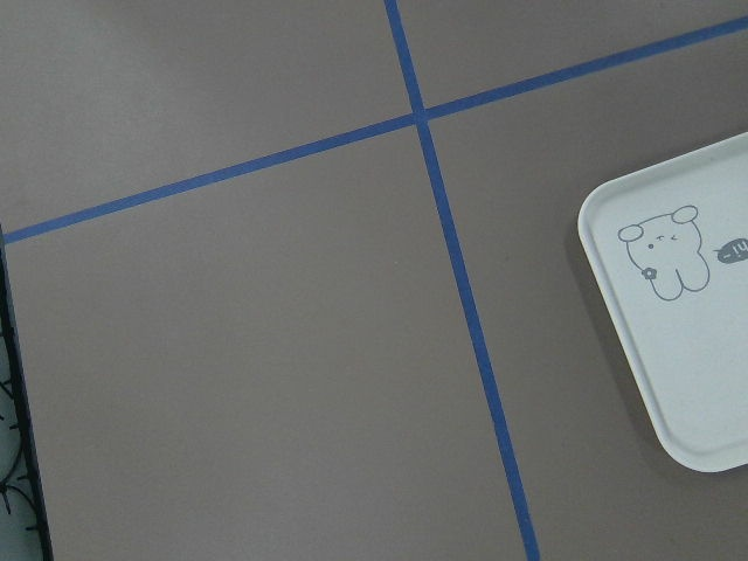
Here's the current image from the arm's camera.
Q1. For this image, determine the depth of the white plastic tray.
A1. around 40.8 cm

